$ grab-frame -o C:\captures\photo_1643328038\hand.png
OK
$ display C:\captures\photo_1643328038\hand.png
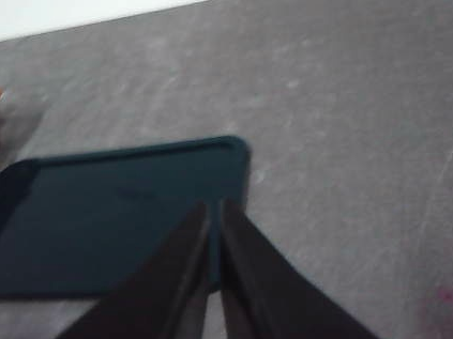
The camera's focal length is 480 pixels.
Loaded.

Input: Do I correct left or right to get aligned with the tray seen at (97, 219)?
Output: left
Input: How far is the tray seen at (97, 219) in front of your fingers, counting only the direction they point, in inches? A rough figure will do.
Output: 10 inches
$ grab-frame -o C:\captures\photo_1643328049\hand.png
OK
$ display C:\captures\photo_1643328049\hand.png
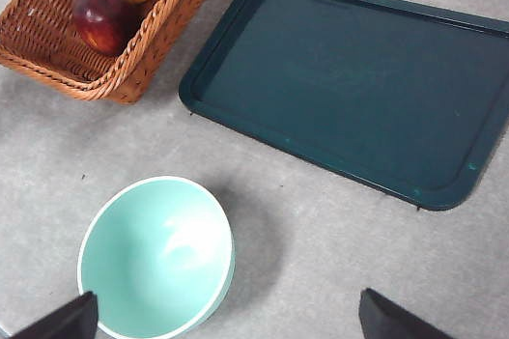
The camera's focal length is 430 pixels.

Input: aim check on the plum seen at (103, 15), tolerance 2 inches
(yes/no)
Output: no
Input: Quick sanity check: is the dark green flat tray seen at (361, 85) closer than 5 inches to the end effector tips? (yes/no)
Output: no
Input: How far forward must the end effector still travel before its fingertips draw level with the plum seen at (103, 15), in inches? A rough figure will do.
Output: 13 inches
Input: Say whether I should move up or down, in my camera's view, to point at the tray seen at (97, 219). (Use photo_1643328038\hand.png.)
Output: down
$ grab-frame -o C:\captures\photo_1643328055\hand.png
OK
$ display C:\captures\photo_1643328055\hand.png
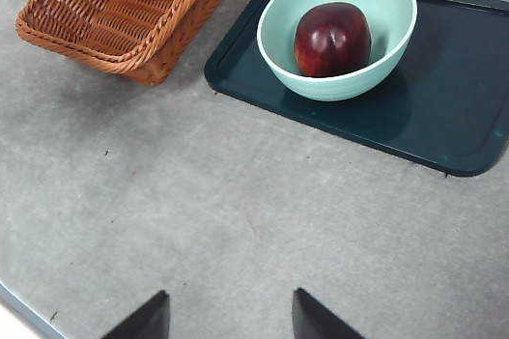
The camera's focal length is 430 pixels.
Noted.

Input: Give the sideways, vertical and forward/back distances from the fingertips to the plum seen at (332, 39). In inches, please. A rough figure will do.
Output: right by 3 inches, up by 3 inches and forward by 10 inches
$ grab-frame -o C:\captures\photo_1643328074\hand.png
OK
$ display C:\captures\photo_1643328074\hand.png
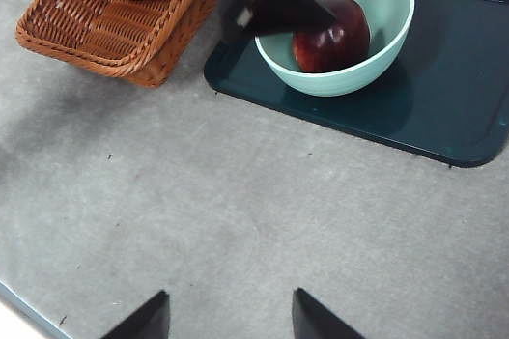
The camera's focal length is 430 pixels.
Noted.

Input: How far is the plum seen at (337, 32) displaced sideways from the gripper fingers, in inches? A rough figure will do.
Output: right by 3 inches
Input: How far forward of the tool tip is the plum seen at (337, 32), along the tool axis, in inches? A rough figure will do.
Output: 10 inches
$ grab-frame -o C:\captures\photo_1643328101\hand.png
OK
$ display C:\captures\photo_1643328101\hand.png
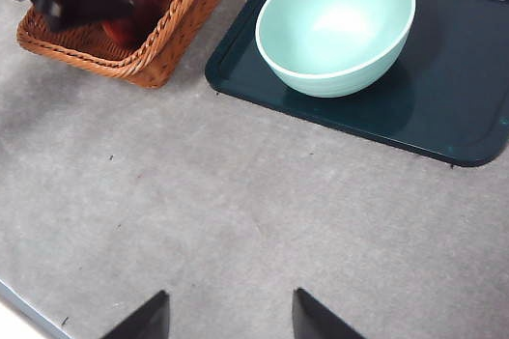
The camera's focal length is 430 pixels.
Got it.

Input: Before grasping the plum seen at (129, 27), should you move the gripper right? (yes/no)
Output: no
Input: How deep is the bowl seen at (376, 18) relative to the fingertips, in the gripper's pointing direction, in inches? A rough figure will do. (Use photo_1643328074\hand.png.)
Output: 11 inches
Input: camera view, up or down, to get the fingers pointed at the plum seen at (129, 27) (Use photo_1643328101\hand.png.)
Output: up
